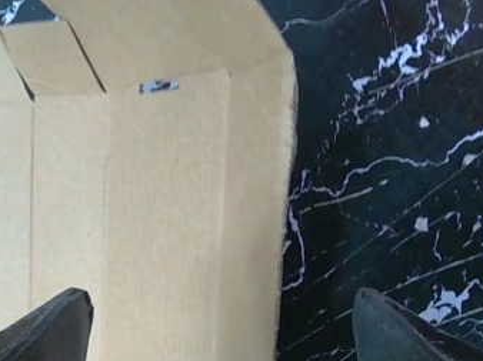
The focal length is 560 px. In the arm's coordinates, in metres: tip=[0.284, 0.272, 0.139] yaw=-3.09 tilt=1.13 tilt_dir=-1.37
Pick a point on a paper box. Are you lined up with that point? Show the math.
Paper box: at (53, 213)
Spot straight below the gripper: (256, 316)
Offset right in the image ~ -0.118 m
Offset up in the image ~ 0.059 m
Image right, in the arm's axes = (cos(yaw), sin(yaw)) = (cos(-3.09), sin(-3.09)) = (-0.999, -0.052)
Image up, in the arm's axes = (-sin(yaw), cos(yaw)) = (0.052, -0.999)
Move = offset right * image right + offset up * image up = -0.118 * (-0.999, -0.052) + 0.059 * (0.052, -0.999) = (0.121, -0.053) m
New position = tip + move = (0.284, 0.272) + (0.121, -0.053) = (0.405, 0.219) m
Length of the move = sqrt(0.121**2 + (-0.053)**2) = 0.132 m
Lined up (within 0.02 m)? 0.132 >= 0.02, so no
